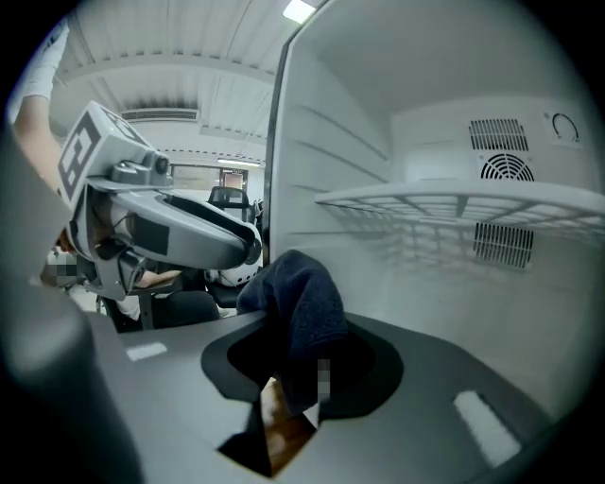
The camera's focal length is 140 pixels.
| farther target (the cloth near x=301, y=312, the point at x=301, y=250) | the point at x=301, y=250 |
